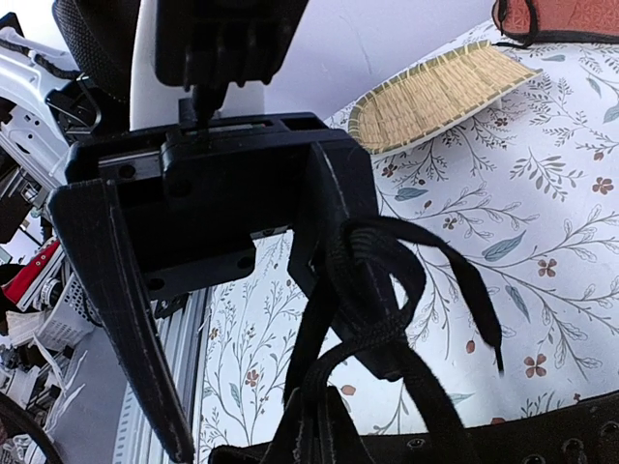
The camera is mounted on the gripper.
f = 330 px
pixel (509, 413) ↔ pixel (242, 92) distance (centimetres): 19.7
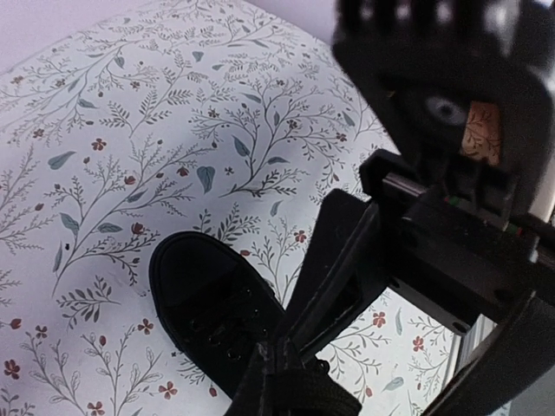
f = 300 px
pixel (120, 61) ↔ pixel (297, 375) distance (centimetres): 43.2
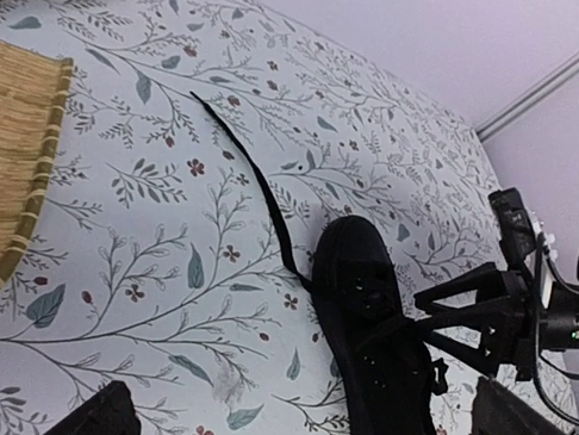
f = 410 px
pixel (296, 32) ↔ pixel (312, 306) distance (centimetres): 41.5
